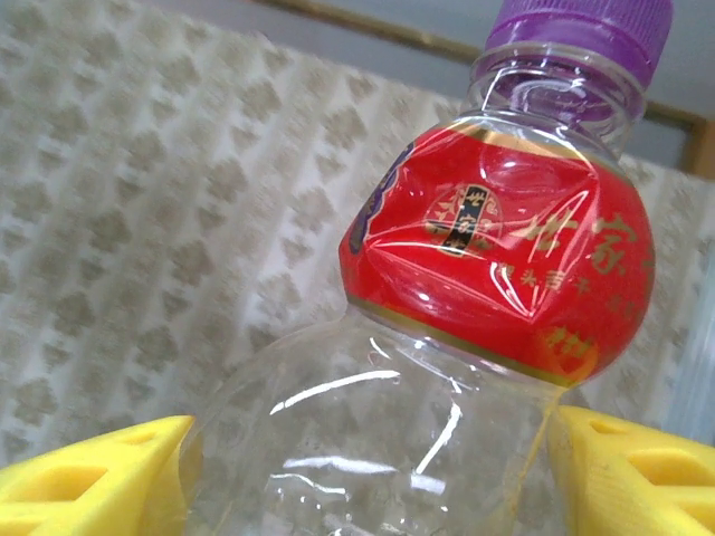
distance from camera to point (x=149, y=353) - 63 centimetres
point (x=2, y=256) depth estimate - 66 centimetres
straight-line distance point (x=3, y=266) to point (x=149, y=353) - 27 centimetres
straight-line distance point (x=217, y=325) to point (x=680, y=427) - 64 centimetres
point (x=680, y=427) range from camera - 56 centimetres
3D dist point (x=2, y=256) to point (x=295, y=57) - 55 centimetres
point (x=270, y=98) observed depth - 67 centimetres
